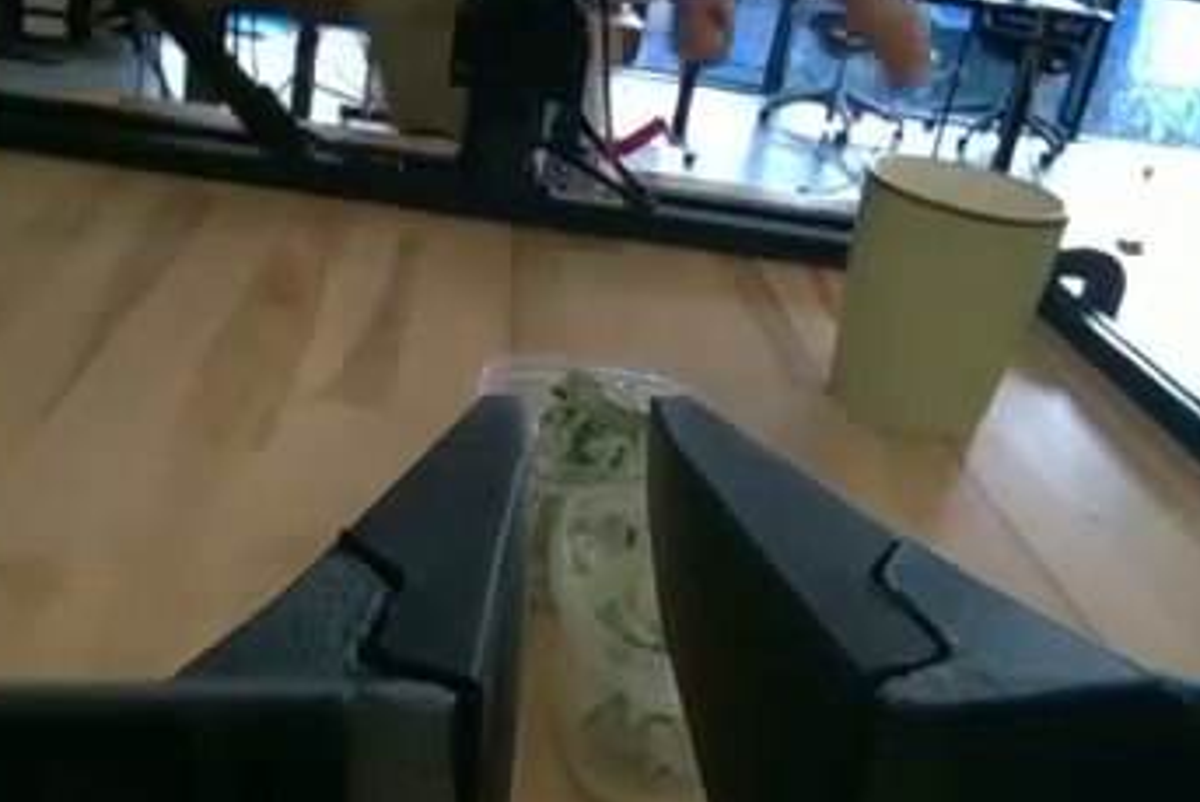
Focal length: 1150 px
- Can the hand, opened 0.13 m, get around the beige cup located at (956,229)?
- yes
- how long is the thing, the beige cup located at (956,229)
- roughly 0.133 m
